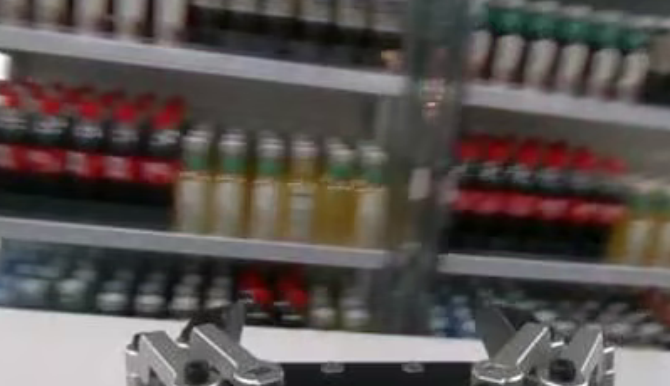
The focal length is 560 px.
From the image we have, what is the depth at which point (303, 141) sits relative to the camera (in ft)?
3.85

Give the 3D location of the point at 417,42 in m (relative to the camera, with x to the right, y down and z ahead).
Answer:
(0.161, -0.295, 1.084)

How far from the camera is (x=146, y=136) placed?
108.8cm

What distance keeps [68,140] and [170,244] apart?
11.05 inches

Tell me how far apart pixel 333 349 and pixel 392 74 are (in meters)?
0.69

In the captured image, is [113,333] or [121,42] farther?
[121,42]

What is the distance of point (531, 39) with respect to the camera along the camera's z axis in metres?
1.19

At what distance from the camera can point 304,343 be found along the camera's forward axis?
577mm

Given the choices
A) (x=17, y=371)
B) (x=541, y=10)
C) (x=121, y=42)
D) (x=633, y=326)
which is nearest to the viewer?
(x=17, y=371)

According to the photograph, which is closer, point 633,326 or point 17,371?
point 17,371

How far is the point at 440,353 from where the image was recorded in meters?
0.60

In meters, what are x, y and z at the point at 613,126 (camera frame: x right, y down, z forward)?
(0.785, -0.187, 1.561)

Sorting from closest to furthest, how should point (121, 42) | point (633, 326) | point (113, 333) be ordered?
point (113, 333)
point (121, 42)
point (633, 326)

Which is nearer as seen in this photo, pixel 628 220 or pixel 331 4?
pixel 331 4

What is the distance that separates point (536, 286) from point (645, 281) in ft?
0.93

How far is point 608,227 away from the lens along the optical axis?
125.1cm

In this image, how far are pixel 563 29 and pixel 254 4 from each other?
2.166 ft

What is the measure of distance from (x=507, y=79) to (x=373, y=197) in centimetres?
38.4

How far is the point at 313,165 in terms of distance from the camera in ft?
3.76

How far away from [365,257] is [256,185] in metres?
0.27

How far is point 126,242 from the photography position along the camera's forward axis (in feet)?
3.55

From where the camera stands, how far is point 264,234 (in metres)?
1.14

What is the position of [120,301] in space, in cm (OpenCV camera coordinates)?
(-43.9, 22.0, 112.8)
